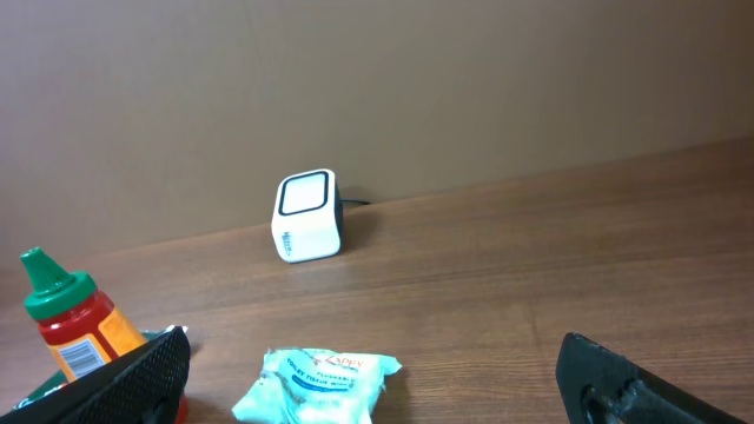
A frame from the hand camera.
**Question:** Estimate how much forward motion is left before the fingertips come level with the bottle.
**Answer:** Roughly 5.2 inches ahead of the tips.

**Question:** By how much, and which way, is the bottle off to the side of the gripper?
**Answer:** 7.9 inches to the left to line up with the bottle.

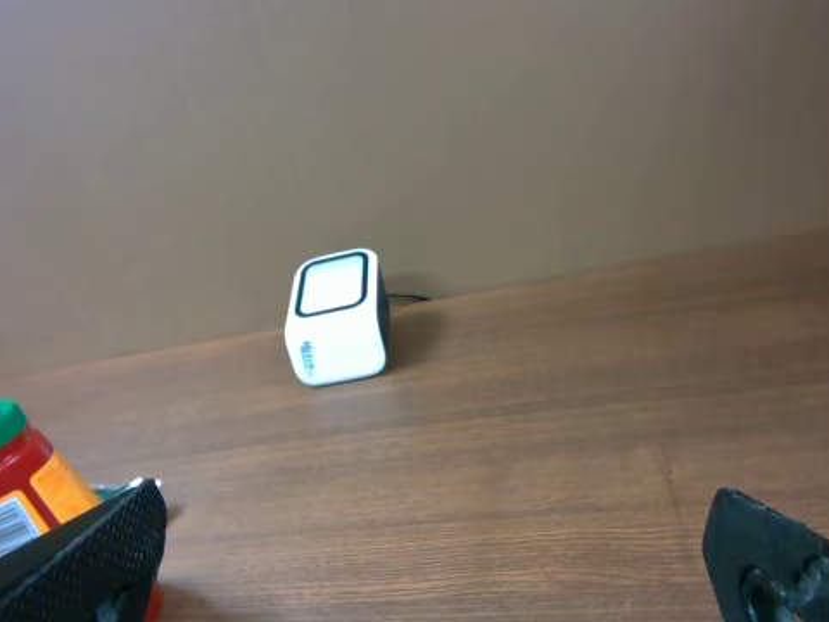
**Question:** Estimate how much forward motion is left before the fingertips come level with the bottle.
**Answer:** Roughly 5.2 inches ahead of the tips.

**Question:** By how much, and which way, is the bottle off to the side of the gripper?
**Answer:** 7.9 inches to the left to line up with the bottle.

